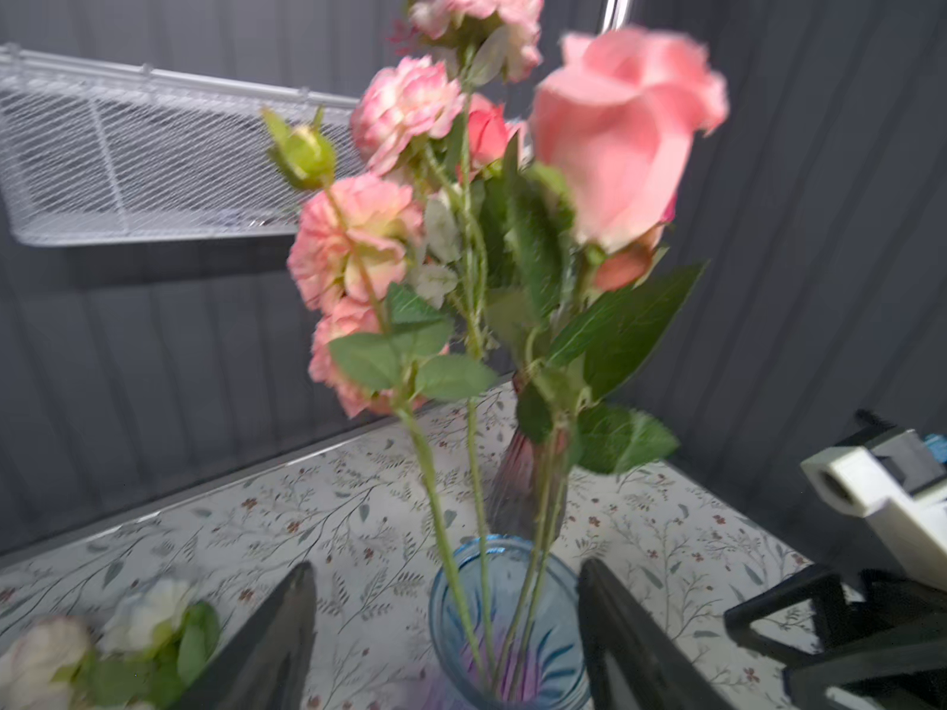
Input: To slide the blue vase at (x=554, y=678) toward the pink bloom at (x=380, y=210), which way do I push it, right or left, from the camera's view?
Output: left
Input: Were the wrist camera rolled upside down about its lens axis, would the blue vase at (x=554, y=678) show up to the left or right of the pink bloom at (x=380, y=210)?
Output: left
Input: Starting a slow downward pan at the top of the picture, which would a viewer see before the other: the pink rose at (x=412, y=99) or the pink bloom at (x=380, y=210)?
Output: the pink rose
